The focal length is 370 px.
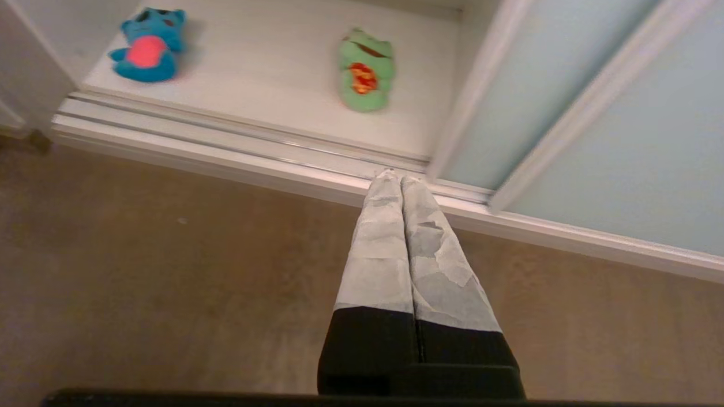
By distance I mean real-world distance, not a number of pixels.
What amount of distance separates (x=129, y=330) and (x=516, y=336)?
0.708 metres

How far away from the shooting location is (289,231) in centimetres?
75.3

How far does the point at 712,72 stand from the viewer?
0.396 m

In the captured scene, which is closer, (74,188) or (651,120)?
(651,120)

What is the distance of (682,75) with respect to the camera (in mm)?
403

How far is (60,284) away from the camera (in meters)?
0.669

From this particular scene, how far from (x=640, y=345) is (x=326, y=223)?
26.45 inches

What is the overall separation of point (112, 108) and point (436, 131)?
669 millimetres

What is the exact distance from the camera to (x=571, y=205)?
66.2 cm

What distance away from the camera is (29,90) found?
2.225 ft

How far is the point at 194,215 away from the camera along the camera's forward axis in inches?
29.47

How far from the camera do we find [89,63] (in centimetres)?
77.3

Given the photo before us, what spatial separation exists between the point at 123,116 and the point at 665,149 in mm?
940

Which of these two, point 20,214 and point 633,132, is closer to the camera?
point 633,132

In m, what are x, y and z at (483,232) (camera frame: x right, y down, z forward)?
(0.259, 0.061, 0.792)

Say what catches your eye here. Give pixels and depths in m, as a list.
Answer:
- red belly (147, 47): 0.729 m

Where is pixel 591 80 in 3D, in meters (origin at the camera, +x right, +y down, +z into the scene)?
(0.294, -0.158, 0.472)
